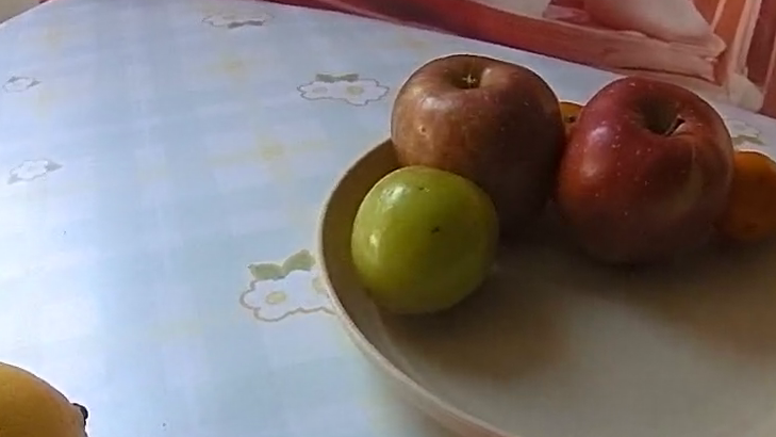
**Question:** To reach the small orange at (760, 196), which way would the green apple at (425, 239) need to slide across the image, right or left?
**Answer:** right

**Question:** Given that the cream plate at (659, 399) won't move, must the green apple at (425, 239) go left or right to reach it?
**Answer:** right

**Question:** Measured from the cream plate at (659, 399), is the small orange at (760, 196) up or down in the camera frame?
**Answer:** up

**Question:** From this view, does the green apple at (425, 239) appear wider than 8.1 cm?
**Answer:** No

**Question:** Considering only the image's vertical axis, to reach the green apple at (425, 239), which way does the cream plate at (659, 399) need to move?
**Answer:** up

